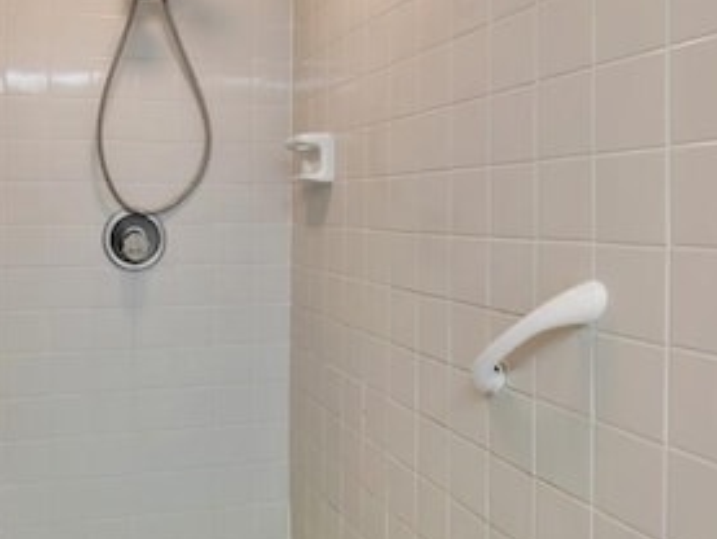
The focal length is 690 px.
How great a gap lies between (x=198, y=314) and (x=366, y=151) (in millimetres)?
685

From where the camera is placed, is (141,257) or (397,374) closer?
(397,374)

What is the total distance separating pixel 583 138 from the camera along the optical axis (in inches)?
37.7

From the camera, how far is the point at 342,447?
169 centimetres

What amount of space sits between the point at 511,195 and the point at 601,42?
0.84 ft

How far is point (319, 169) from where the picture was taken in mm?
1668

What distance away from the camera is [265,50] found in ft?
6.17

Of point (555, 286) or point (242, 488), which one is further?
point (242, 488)

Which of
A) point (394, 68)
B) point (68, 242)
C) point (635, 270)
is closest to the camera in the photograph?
point (635, 270)

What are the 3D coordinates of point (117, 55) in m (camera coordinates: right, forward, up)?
(-0.64, 1.70, 0.56)

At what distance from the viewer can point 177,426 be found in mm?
1867

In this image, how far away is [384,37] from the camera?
1.44 m

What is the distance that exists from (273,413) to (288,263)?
427mm

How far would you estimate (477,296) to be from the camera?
3.89 ft

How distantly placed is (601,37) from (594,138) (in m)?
0.12

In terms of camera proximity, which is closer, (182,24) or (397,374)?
(397,374)

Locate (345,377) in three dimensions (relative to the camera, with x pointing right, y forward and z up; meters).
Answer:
(-0.05, 1.67, -0.25)

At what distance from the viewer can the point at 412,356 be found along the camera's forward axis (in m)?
1.38

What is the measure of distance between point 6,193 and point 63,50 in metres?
0.40

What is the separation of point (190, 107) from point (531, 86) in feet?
3.44

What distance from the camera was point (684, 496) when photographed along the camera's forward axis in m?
0.86

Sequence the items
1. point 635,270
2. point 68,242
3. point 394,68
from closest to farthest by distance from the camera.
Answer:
point 635,270, point 394,68, point 68,242

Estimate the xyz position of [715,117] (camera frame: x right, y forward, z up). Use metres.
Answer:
(0.36, 0.80, 0.16)
